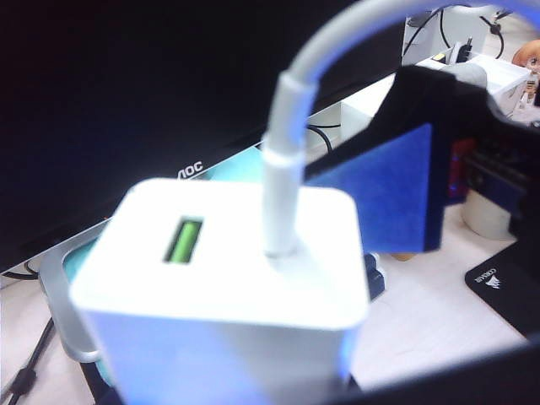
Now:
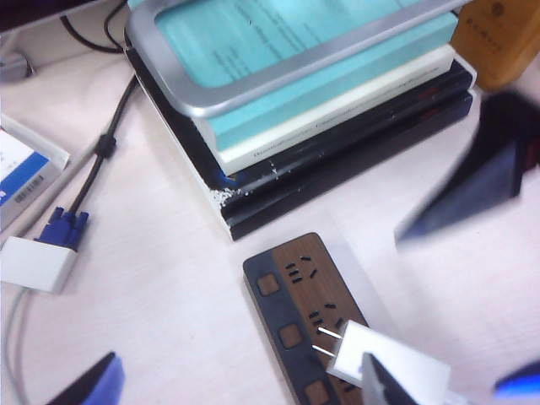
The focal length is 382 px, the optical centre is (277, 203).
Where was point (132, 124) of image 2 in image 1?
[54, 352]
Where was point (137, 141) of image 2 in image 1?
[58, 369]
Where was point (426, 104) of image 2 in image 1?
hidden
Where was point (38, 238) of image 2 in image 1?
out of view
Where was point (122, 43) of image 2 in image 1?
hidden
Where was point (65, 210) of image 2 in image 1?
out of view
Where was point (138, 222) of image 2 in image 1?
out of view
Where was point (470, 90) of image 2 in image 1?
[377, 267]
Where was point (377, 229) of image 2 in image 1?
out of view
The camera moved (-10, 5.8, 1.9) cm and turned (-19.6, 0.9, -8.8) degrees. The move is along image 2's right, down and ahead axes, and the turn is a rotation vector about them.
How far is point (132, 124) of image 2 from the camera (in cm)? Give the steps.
In image 1: (54, 352)
Lens distortion: small
Corrected for the turn = (54, 352) rotated by (19.6, -0.9, 8.8) degrees = (49, 182)
Shift in x = 49 - 132 = -83 px
Pixels from centre = 49 - 277 = -228 px
Depth = (focal length * move right - pixels from centre * move ahead) / shift = (382 * (-10) - (-228) * 1.9) / (-83) = (-3820 - (-433.2)) / (-83) = -3386.8 / (-83) = 40.8 cm
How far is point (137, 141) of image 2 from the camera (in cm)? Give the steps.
In image 1: (58, 369)
Lens distortion: small
Corrected for the turn = (58, 369) rotated by (19.6, -0.9, 8.8) degrees = (53, 197)
Shift in x = 53 - 137 = -84 px
Pixels from centre = 53 - 277 = -224 px
Depth = (focal length * move right - pixels from centre * move ahead) / shift = (382 * (-10) - (-224) * 1.9) / (-84) = (-3820 - (-425.6)) / (-84) = -3394.4 / (-84) = 40.4 cm
